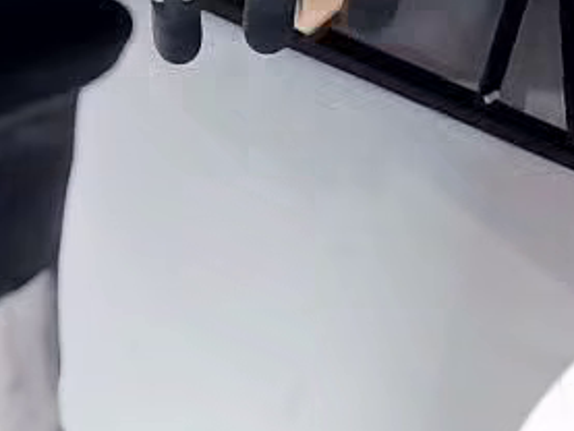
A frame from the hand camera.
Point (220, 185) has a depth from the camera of 28 inches.
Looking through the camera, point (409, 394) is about 29 inches away.
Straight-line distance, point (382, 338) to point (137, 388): 11 inches.
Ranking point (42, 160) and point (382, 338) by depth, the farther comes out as point (382, 338).
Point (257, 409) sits 26 inches from the camera.
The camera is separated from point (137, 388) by 24 inches.
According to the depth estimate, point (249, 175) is 29 inches from the camera.
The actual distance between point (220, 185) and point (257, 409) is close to 9 inches.
